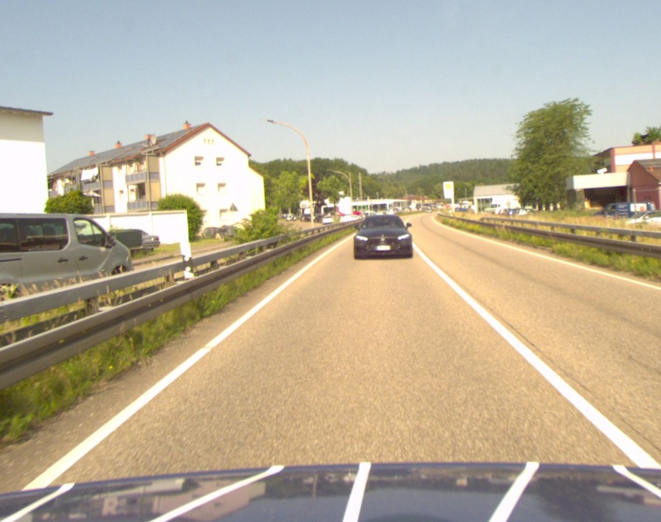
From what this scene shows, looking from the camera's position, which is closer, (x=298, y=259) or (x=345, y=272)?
(x=345, y=272)

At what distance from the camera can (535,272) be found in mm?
12030

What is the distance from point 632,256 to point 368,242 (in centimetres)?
740

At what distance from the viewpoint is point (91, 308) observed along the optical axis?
18.0 feet

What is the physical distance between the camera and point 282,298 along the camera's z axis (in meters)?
10.0

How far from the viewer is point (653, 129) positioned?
68.1 m

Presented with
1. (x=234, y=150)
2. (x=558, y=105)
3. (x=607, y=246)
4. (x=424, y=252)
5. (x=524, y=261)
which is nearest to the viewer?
(x=607, y=246)

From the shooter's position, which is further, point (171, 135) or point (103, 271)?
point (171, 135)

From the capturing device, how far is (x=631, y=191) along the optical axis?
53.6 metres

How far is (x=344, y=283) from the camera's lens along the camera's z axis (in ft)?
38.4

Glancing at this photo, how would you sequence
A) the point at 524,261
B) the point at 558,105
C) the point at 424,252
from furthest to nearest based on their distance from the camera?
the point at 558,105
the point at 424,252
the point at 524,261

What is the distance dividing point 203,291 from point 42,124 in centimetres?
3869

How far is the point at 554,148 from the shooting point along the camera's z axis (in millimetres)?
64817

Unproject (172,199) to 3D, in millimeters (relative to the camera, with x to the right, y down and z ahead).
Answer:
(-12781, -5154, 41308)

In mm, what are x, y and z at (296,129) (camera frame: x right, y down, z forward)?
(-1694, -6940, 25754)

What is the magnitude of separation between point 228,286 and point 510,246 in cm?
1391

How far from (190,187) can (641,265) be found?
43.0 metres

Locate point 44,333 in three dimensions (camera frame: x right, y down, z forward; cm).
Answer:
(-264, 65, 490)

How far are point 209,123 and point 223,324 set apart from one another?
147 ft

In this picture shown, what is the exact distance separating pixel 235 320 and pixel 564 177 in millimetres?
69984

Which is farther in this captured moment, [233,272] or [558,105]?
[558,105]

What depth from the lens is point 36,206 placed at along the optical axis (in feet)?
128

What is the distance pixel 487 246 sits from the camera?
1995 cm
